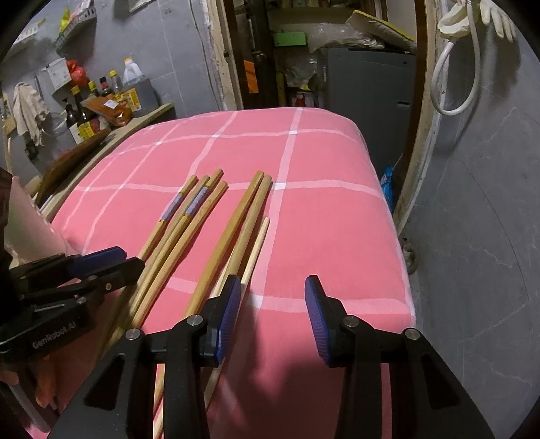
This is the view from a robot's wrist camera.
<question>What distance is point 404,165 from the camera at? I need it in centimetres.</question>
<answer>Its depth is about 76.9 cm.</answer>
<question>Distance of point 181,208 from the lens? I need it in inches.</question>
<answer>The depth is 7.4 in.</answer>
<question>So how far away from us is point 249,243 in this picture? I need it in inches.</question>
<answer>6.1 in from the camera.</answer>
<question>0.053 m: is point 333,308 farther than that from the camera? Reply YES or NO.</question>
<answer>YES</answer>
